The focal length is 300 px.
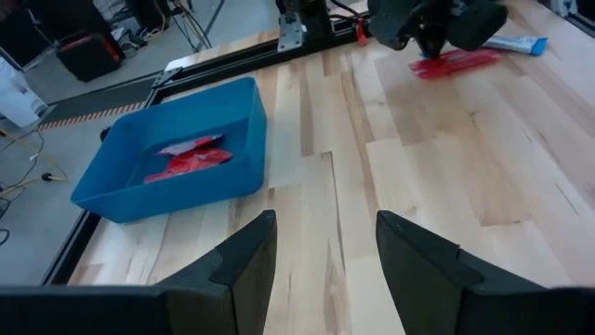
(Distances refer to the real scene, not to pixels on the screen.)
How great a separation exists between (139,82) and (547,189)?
345.1 cm

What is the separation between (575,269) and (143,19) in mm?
4553

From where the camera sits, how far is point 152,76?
305.0 cm

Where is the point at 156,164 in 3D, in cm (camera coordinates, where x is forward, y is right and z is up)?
(49.9, -23.8, 1.0)

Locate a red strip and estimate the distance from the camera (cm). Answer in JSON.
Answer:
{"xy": [456, 63], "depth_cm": 43.3}

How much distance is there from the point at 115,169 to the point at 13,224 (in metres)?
2.369

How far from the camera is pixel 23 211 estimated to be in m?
2.142

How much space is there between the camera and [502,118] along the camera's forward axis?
35.3cm

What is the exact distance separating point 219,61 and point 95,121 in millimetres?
2731

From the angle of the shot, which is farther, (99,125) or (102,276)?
(99,125)

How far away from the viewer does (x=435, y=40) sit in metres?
0.408

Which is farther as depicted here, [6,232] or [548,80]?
[6,232]

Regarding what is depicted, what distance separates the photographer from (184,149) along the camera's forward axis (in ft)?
1.528

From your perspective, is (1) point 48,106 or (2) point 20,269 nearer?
(2) point 20,269

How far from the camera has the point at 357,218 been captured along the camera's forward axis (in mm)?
323

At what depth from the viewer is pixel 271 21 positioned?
293.2 cm

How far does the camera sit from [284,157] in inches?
16.47

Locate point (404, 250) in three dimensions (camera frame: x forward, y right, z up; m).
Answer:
(0.082, 0.029, -0.022)
